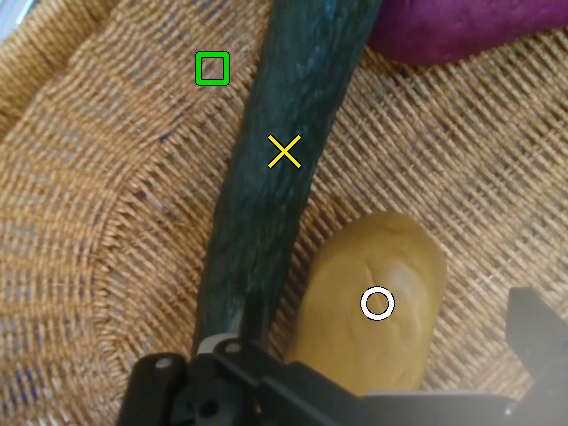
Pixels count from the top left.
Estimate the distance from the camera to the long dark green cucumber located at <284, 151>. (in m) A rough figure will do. 0.20 metres.
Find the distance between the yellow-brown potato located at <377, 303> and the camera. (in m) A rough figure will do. 0.18 metres.
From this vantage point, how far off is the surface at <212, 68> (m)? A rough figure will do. 0.25 metres.
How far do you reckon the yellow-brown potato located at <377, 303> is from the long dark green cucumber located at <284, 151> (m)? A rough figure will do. 0.06 metres.
